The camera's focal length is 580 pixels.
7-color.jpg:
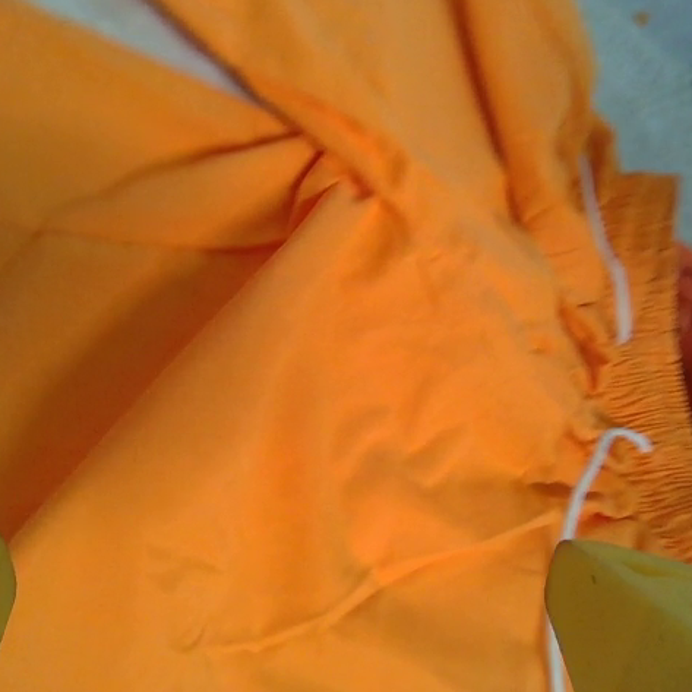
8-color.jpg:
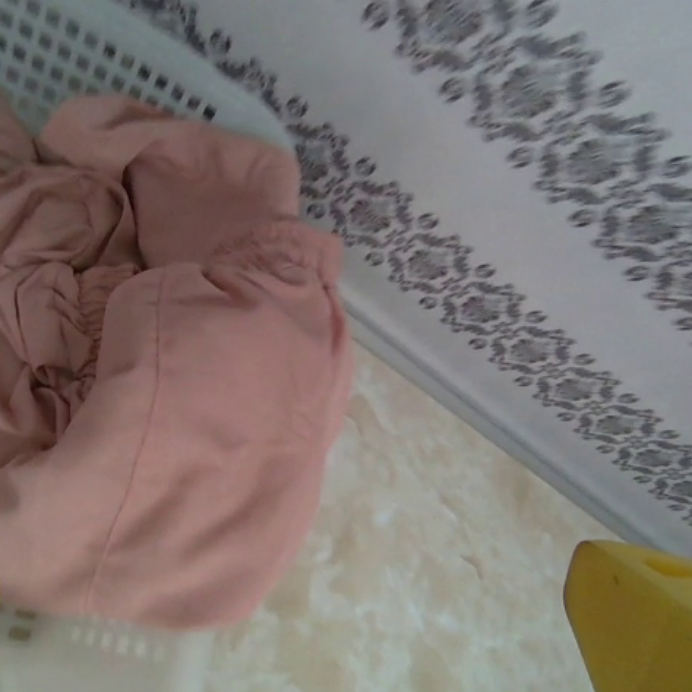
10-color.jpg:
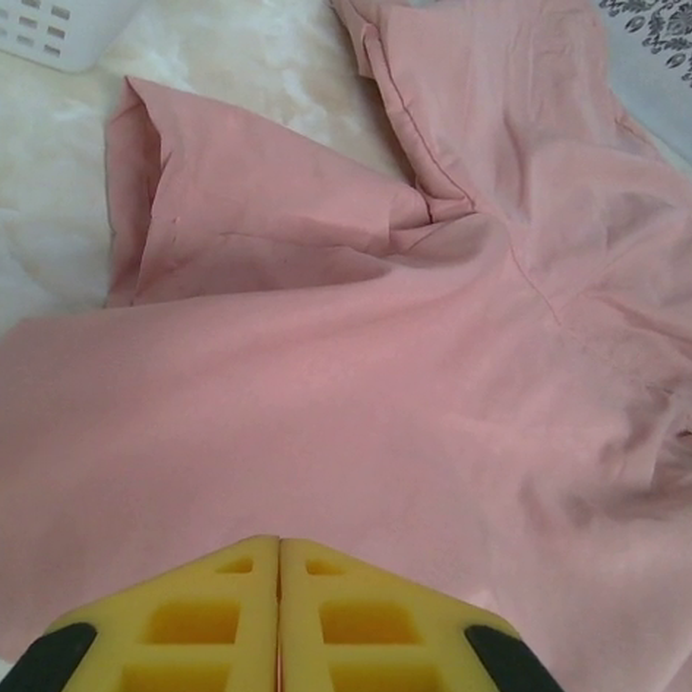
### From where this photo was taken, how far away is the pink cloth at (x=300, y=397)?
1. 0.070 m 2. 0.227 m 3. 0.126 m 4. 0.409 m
2

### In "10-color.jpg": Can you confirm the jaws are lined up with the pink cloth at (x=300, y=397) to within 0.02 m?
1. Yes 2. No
2

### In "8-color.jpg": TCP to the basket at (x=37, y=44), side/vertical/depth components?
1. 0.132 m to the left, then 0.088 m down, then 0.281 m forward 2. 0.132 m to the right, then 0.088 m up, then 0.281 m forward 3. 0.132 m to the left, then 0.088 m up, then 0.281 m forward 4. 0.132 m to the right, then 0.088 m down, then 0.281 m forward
3

